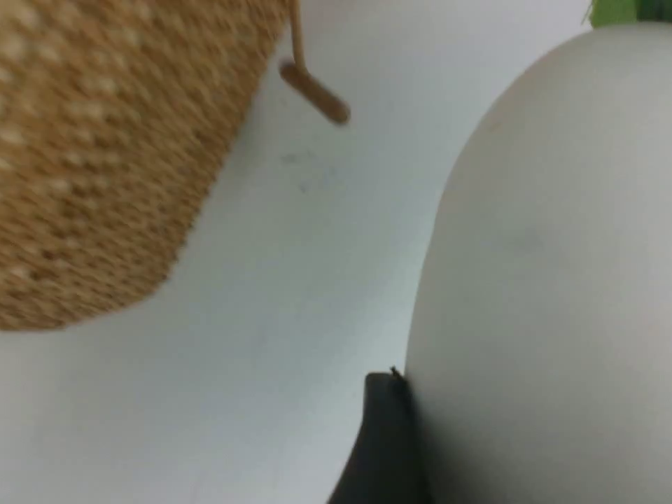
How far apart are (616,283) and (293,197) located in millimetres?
175

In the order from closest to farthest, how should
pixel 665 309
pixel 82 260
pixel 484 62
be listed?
pixel 665 309 < pixel 82 260 < pixel 484 62

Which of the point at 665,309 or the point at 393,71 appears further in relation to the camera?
the point at 393,71

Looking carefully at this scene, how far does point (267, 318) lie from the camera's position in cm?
24.7

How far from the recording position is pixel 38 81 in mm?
143

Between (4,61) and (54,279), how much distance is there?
0.074 m

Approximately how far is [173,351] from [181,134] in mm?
91

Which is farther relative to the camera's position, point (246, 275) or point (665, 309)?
point (246, 275)

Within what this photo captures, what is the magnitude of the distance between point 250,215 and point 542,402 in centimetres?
17.8

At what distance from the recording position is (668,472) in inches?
3.11

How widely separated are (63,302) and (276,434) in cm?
9.5

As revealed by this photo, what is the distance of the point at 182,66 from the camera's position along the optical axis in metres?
0.191

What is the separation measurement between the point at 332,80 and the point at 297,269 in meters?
0.074

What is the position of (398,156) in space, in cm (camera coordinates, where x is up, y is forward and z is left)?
(3.6, 24.0, -2.4)

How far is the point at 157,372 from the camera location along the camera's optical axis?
0.253m

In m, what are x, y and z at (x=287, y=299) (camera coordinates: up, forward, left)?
(-0.018, 0.246, 0.019)

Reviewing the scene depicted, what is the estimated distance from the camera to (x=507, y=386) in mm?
88

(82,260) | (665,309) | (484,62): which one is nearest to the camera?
(665,309)

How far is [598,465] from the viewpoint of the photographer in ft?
0.267

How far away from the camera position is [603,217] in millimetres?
83

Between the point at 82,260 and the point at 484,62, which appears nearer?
the point at 82,260

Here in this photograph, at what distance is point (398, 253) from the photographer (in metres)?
0.240

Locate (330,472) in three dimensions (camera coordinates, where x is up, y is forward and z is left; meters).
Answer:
(-0.084, 0.242, 0.002)
